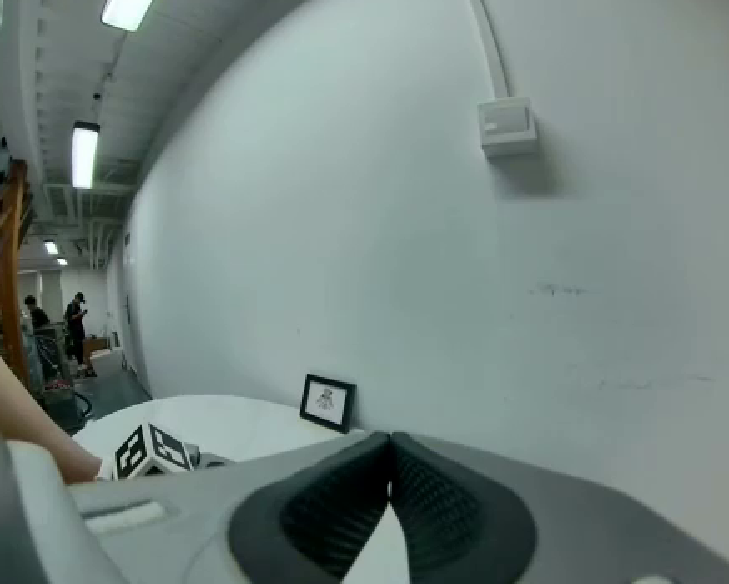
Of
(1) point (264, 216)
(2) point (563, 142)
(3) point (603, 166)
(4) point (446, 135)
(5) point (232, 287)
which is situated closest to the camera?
(3) point (603, 166)

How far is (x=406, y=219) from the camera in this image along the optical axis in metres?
0.469

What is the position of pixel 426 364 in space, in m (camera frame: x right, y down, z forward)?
(0.116, 0.138, 0.454)

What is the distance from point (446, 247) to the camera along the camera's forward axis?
426 millimetres

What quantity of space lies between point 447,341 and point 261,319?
1.855 ft

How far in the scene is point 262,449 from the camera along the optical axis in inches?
18.89

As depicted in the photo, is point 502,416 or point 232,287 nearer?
point 502,416

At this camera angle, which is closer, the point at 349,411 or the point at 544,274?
the point at 544,274

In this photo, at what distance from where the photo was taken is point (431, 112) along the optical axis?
1.403 feet

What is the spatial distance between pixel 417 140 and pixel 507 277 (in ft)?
1.023

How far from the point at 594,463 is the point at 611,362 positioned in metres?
0.185

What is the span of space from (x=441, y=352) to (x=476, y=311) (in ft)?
0.332

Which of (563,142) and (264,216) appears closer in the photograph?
(563,142)

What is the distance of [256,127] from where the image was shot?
761mm

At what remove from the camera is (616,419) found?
0.257 m

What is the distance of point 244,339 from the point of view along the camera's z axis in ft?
2.672

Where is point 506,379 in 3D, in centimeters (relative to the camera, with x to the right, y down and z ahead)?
(23.7, 14.7, 36.8)

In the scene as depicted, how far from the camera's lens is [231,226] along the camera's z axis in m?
0.843

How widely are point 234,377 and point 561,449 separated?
1.013 metres

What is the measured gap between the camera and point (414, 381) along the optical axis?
0.469m

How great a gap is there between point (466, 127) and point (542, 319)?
0.363m

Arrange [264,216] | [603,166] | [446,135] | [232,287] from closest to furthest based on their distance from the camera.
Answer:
[603,166], [446,135], [264,216], [232,287]

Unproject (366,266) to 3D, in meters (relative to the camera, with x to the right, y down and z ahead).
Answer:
(0.003, -0.054, 0.525)
